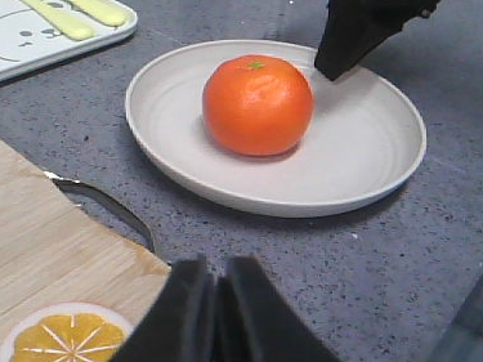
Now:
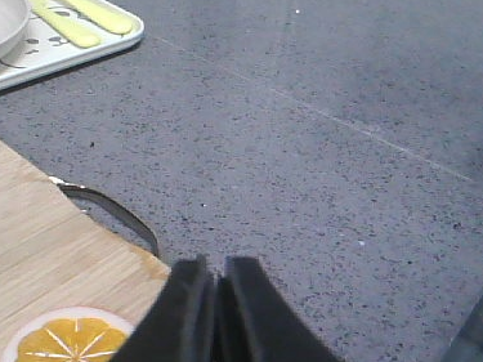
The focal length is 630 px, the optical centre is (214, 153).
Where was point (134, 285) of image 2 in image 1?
[129, 280]
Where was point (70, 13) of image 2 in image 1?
[63, 5]
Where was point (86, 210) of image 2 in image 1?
[81, 205]
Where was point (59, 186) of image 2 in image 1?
[54, 181]
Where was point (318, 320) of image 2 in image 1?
[311, 312]
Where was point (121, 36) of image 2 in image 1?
[115, 28]
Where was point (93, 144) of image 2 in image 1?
[87, 138]
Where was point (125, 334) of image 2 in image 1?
[121, 329]
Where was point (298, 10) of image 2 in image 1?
[291, 1]
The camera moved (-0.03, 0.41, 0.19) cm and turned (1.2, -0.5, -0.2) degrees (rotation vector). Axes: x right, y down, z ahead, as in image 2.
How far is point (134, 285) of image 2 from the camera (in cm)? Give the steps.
Same point in image 1: (129, 280)
Lens distortion: small
With the camera's turn undone = (129, 280) rotated by (-1.2, 0.5, 0.2) degrees = (134, 293)
Disparity in y = 293 - 285 = 8 px, too small to triangulate
Estimated depth ≈ 29.3 cm
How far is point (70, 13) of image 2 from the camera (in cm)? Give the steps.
Same point in image 1: (63, 5)
Lens distortion: small
With the camera's turn undone = (63, 5) rotated by (-1.2, 0.5, 0.2) degrees = (70, 19)
Disparity in y = 19 - 13 = 6 px, too small to triangulate
Estimated depth ≈ 57.9 cm
